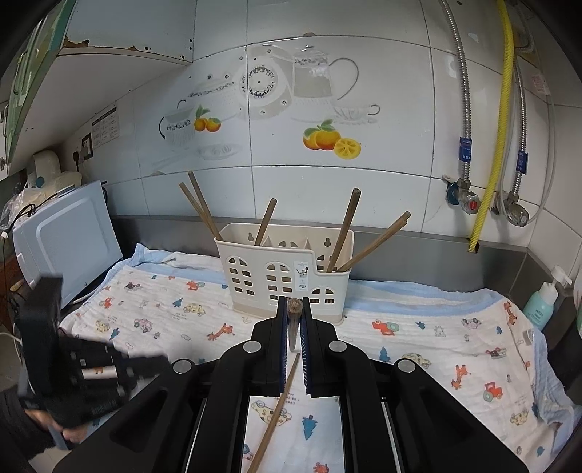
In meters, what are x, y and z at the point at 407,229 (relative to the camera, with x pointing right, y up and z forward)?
(0.224, 0.034, 0.387)

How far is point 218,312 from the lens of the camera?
0.377 metres

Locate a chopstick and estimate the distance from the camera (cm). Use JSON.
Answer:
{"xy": [294, 316], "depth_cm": 11.4}

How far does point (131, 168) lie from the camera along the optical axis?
0.472 metres

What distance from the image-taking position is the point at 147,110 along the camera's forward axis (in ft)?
1.250

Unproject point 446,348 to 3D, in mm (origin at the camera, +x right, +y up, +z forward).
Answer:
(250, -162, 266)

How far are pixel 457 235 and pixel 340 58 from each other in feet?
1.303

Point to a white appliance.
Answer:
[65,247]

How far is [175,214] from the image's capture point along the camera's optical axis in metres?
0.507

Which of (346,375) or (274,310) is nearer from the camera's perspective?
(346,375)

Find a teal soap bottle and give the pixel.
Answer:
(543, 302)

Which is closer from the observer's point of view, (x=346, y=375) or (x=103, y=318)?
(x=346, y=375)

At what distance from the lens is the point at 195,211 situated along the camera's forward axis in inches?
19.16

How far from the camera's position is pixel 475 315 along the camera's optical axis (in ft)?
1.020

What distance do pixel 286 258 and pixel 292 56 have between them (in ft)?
1.136

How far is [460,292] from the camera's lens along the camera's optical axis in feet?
1.241

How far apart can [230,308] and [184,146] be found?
0.352 meters

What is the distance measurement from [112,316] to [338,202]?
20.34 inches

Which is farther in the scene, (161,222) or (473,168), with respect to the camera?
(161,222)

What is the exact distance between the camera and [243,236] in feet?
1.188

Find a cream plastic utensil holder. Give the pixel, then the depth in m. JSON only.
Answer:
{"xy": [287, 276], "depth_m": 0.306}
